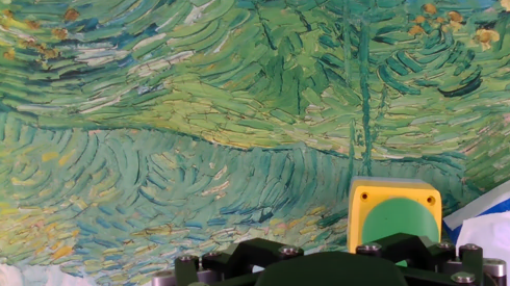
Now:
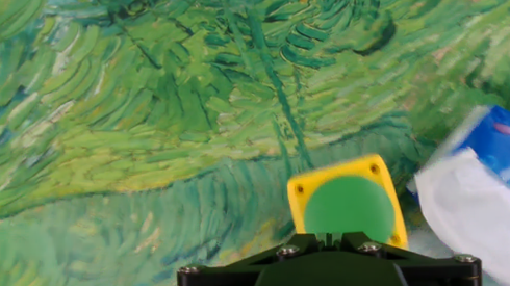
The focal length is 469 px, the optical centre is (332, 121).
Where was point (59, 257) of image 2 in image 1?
[138, 177]
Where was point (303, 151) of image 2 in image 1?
[367, 158]
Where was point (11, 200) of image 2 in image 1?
[114, 116]
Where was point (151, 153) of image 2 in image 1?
[243, 117]
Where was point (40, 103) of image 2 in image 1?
[165, 44]
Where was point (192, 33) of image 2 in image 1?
[310, 29]
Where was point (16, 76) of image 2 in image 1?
[152, 14]
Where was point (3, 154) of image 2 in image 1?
[120, 76]
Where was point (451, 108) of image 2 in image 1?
[503, 166]
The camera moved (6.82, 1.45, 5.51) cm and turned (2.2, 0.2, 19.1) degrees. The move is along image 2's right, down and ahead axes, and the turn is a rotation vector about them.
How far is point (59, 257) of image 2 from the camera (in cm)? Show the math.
Same point in image 1: (138, 177)
Lens distortion: small
Corrected for the turn = (138, 177) rotated by (-2.2, -0.2, -19.1) degrees = (167, 257)
Disparity in x = 167 - 59 = 108 px
Pixels from centre = 167 - 332 = -165 px
Depth = (focal length · move right - pixels from centre · move ahead) / disparity = (469 · 6.82 - (-165) · 5.51) / 108 = (3198.58 - (-909.15)) / 108 = 4107.73 / 108 = 38.0 cm
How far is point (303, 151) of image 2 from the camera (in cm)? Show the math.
Same point in image 1: (367, 158)
Lens distortion: small
Corrected for the turn = (367, 158) rotated by (-2.2, -0.2, -19.1) degrees = (379, 163)
Disparity in x = 379 - 303 = 76 px
Pixels from centre = 379 - 332 = 47 px
Depth = (focal length · move right - pixels from centre · move ahead) / disparity = (469 · 6.82 - 47 · 5.51) / 76 = (3198.58 - 258.97) / 76 = 2939.61 / 76 = 38.7 cm
